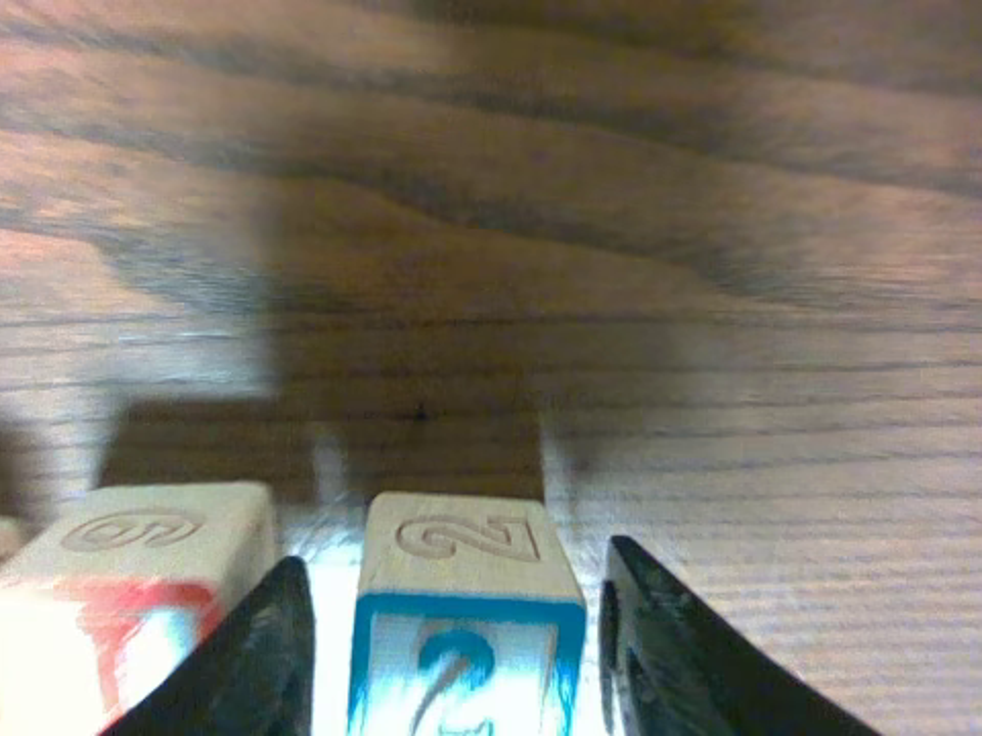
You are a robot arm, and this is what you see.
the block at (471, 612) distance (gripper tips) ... 1.3 cm
